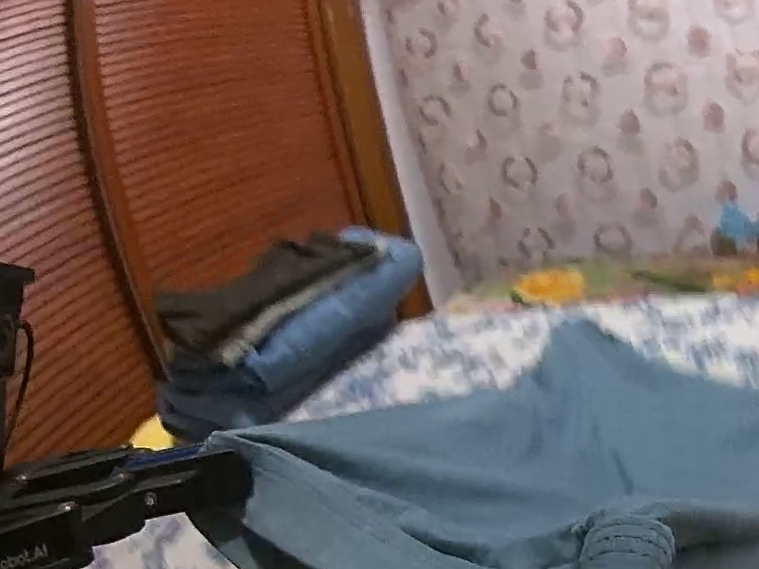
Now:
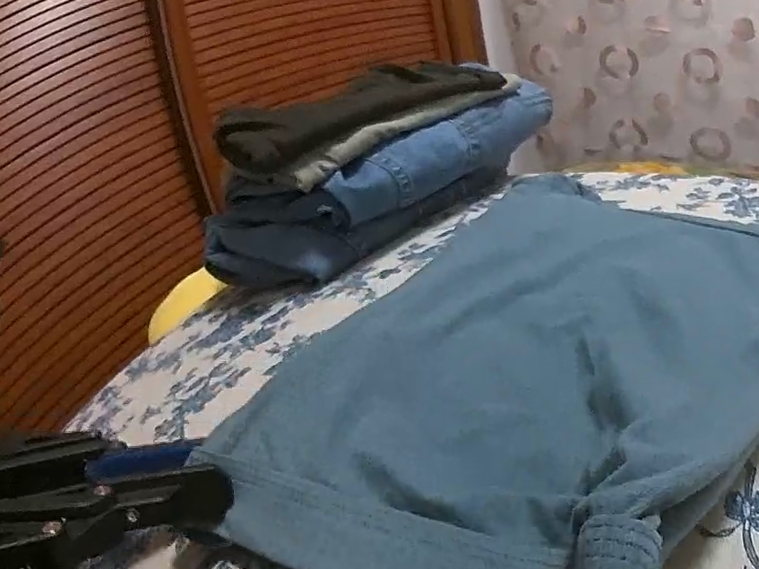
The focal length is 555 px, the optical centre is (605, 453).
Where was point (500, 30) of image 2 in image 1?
[408, 152]
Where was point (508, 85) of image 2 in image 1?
[381, 250]
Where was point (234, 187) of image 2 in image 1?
[176, 360]
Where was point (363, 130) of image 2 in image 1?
[268, 312]
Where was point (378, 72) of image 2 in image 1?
[278, 247]
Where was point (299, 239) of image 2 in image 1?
[230, 403]
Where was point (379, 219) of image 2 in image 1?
[289, 384]
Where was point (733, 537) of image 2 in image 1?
out of view
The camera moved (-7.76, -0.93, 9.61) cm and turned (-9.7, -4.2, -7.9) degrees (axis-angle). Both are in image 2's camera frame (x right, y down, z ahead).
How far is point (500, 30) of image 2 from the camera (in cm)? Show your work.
In image 1: (408, 152)
Lens distortion: too large to triangulate
Depth ≈ 175.9 cm
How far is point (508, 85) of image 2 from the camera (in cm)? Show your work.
In image 1: (381, 250)
Lens distortion: too large to triangulate
Depth ≈ 39.2 cm
